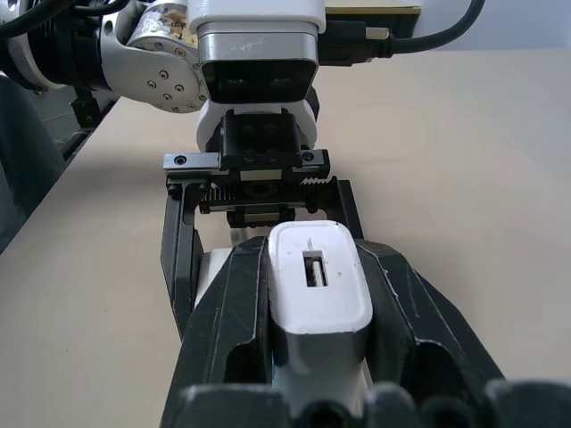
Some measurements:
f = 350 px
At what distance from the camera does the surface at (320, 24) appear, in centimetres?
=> 11.7cm.
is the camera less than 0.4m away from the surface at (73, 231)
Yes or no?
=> Yes.
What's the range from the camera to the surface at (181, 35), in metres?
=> 0.203m.
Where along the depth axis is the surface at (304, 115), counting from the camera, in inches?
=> 7.0in.
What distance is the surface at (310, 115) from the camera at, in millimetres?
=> 180mm.
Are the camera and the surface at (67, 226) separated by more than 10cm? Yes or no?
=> Yes.
